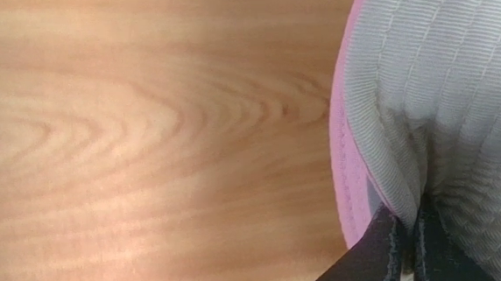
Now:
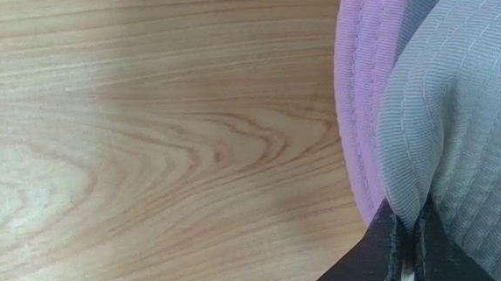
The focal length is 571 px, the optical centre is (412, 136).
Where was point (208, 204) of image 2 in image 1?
[274, 152]
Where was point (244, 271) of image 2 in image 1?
[301, 217]
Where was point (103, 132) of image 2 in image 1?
[193, 80]
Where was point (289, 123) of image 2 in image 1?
hidden
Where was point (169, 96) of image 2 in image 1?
[249, 55]
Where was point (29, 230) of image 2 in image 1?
[126, 158]
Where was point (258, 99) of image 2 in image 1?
[323, 64]
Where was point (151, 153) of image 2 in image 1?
[231, 102]
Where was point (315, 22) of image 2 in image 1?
hidden
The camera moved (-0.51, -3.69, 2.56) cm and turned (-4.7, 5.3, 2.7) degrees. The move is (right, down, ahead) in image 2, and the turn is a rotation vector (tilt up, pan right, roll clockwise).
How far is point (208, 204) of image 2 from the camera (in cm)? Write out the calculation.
In image 1: (274, 152)
Lens distortion: small
Without the rotation = (274, 152) rotated by (4.7, -5.3, -2.7) degrees = (216, 113)
Shift in y = 113 - 204 = -91 px
Pixels from centre = 113 - 136 = -23 px
Depth = (focal length * move down - pixels from centre * move ahead) / shift = (571 * (-3.69) - (-23) * 2.56) / (-91) = (-2106.99 - (-58.88)) / (-91) = -2048.11 / (-91) = 22.5 cm
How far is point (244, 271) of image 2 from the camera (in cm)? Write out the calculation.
In image 1: (301, 217)
Lens distortion: small
Without the rotation = (301, 217) rotated by (4.7, -5.3, -2.7) degrees = (249, 177)
Shift in y = 177 - 271 = -94 px
Pixels from centre = 177 - 136 = 41 px
Depth = (focal length * move down - pixels from centre * move ahead) / shift = (571 * (-3.69) - 41 * 2.56) / (-94) = (-2106.99 - 104.96) / (-94) = -2211.95 / (-94) = 23.5 cm
